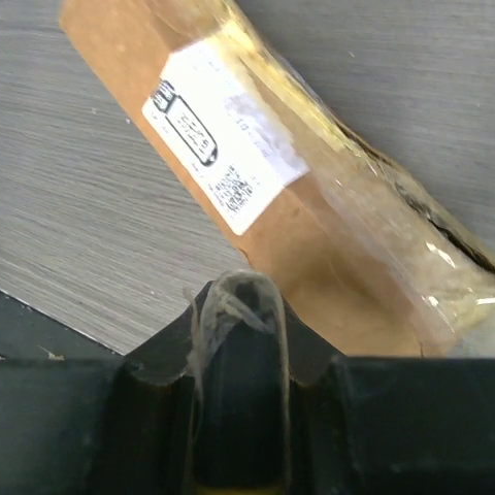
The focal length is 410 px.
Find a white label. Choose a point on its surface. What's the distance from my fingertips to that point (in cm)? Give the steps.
Where the fingertips would meet: at (242, 295), depth ≈ 14.9 cm
White label: at (242, 160), depth ≈ 15.8 cm
Forward = object depth - fingertip depth = 15.8 - 14.9 = 0.9 cm
Right of the fingertips ≈ 0.0 cm
Down from the fingertips ≈ -5.2 cm
Total distance = √(forward² + right² + down²) = √(0.9² + 0.0² + (-5.2)²) = 5.3 cm
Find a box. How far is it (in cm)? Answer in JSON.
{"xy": [370, 262], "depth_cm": 14.7}
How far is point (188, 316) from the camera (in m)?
0.109
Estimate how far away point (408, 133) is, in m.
0.211
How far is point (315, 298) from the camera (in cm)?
16.2
